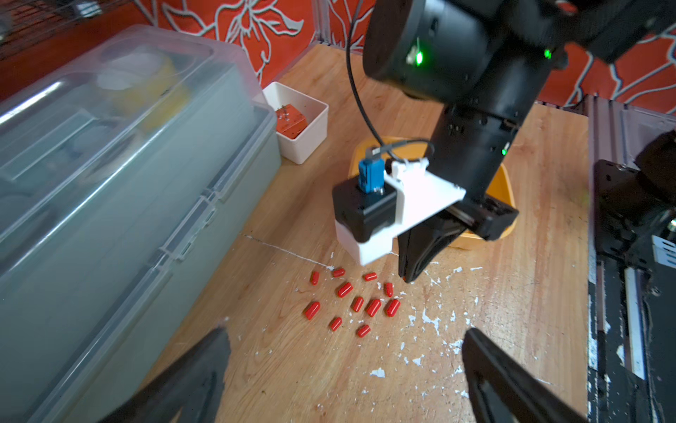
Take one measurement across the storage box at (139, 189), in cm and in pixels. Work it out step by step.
True span ≈ 42.5 cm
Endpoints: (139, 26), (139, 382)
Apparent span = 382 − 26 = 356 px
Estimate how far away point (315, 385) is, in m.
0.29
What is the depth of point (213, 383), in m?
0.09
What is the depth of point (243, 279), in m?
0.36
